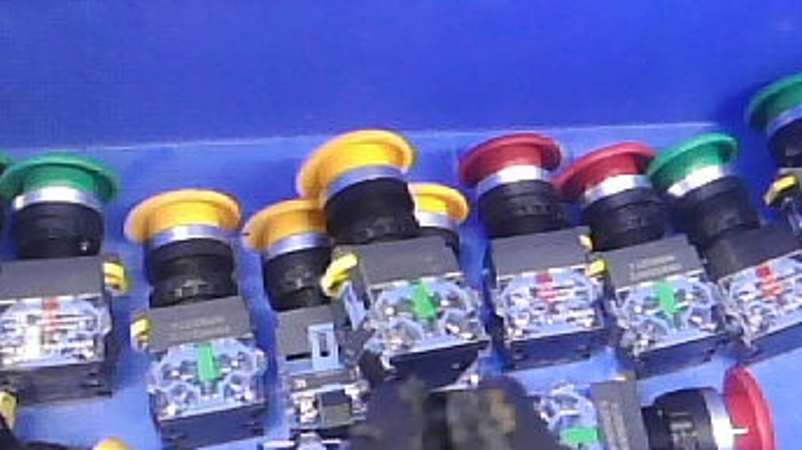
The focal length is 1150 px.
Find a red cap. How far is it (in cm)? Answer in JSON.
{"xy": [630, 157], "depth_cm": 40.0}
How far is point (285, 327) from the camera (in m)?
0.355
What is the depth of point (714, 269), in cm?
38.7
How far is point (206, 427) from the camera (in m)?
0.352
